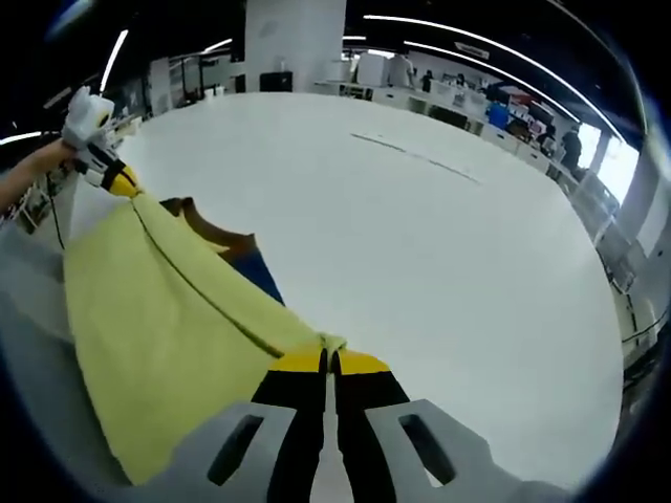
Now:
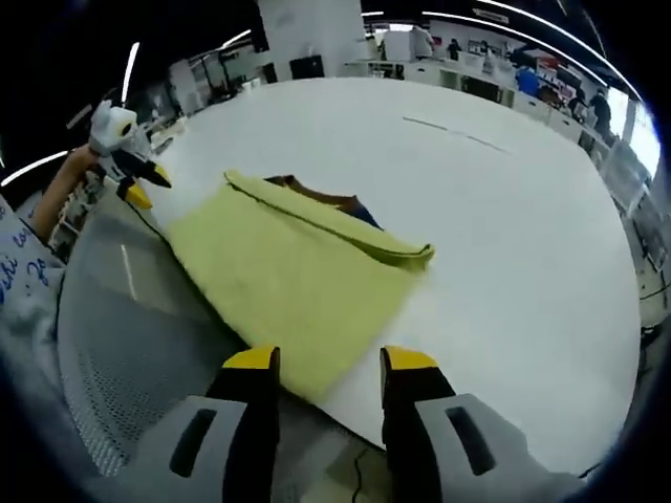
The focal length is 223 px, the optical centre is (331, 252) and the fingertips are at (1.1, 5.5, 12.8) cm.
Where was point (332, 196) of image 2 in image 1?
[227, 233]
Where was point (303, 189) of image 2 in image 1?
[197, 218]
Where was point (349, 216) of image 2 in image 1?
[229, 266]
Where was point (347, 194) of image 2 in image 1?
[246, 231]
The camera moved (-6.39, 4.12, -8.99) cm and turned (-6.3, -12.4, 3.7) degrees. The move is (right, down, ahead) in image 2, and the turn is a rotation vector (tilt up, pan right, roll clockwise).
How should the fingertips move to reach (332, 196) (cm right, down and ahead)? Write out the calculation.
Same point in image 1: (227, 233)
Lens distortion: too large to triangulate
Depth by eye: about 30.3 cm
Right of the camera = (x - centre x) * depth / focal length = (332 - 331) * 30.3 / 223 = 0.1 cm
Down from the camera = (y - centre y) * depth / focal length = (196 - 252) * 30.3 / 223 = -7.6 cm
Offset = (right, down, depth) - fingertips = (0.1, -7.6, 30.3) - (1.1, 5.5, 12.8) = (-1.0, -13.1, 17.5) cm
Between the fingers? no
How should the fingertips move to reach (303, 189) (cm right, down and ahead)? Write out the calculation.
Same point in image 1: (197, 218)
Lens distortion: too large to triangulate
Depth by eye: about 32.4 cm
Right of the camera: about -4.2 cm
Down from the camera: about -9.5 cm
Offset = (right, down, depth) - fingertips = (-4.2, -9.5, 32.4) - (1.1, 5.5, 12.8) = (-5.3, -15.0, 19.6) cm
Between the fingers? no
